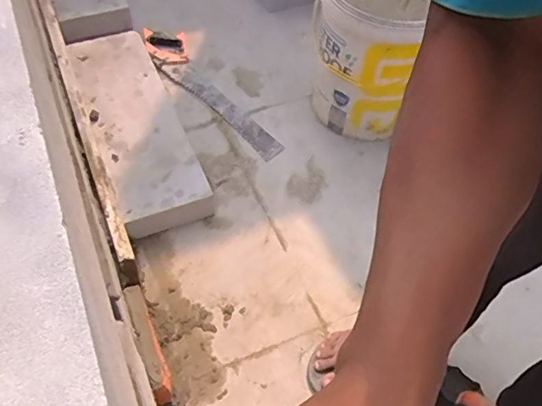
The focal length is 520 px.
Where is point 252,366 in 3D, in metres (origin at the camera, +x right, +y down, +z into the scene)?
(-0.034, 0.305, 0.979)

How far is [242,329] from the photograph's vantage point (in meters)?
1.019

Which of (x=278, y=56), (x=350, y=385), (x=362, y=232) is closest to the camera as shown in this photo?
(x=350, y=385)

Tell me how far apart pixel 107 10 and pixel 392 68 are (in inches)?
34.25

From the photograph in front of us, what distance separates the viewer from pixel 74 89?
115.3 cm

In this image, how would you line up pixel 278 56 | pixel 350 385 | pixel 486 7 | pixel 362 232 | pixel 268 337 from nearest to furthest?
pixel 350 385 < pixel 486 7 < pixel 268 337 < pixel 362 232 < pixel 278 56

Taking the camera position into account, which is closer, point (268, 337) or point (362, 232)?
point (268, 337)

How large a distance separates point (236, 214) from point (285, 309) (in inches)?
9.66

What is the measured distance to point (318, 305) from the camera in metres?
1.048

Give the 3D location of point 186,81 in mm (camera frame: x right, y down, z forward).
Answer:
(-225, -323, 1392)

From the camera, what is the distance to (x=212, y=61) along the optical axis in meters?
1.459

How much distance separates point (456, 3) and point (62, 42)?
4.170 feet

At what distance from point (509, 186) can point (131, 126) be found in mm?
1051

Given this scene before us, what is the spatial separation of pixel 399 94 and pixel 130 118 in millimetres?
616

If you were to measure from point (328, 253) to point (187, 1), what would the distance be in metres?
0.953

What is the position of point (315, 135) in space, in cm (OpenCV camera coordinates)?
(11.1, -16.9, 131.5)

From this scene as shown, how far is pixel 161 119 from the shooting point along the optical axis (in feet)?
4.043

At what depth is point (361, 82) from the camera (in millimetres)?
1139

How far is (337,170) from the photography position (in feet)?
4.089

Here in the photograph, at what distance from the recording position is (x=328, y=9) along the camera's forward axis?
1.074 m

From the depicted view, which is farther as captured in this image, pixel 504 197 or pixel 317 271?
pixel 317 271

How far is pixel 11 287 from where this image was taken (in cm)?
28.8

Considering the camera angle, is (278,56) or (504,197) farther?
(278,56)
